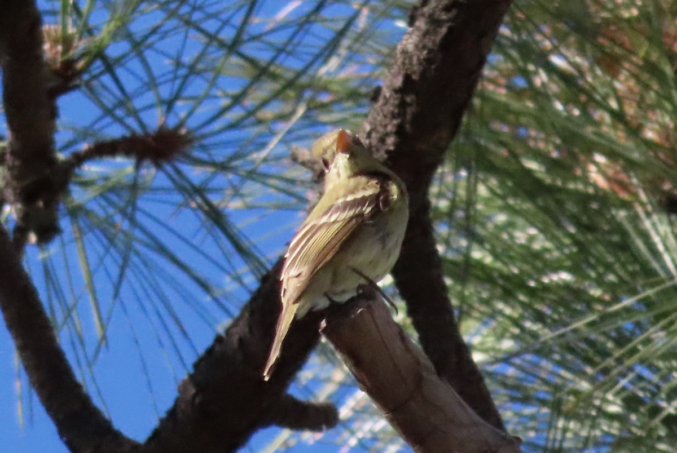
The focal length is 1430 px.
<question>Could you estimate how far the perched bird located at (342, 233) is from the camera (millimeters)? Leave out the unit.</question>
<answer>591</answer>
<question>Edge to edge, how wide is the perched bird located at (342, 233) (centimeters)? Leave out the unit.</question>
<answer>4.0</answer>
